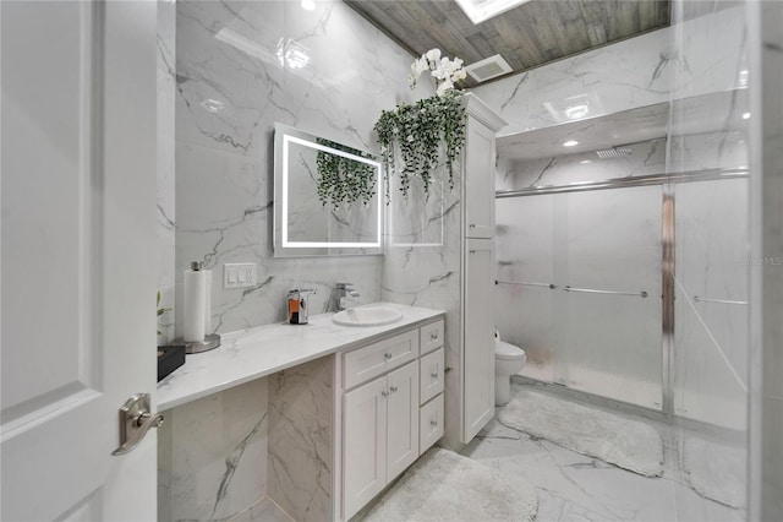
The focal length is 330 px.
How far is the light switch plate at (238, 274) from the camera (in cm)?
160.2
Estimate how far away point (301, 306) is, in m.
1.763
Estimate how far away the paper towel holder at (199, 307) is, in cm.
131.5
